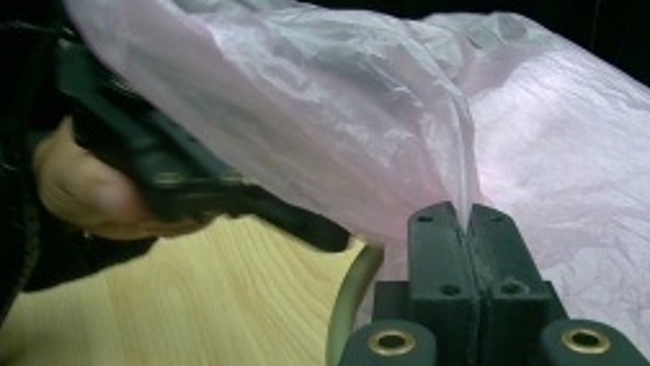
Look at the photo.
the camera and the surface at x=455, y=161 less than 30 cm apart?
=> Yes
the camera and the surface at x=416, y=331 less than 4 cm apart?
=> No
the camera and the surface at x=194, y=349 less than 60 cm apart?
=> Yes
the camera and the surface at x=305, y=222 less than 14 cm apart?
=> No
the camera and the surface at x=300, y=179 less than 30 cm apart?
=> Yes
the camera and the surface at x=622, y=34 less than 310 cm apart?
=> Yes
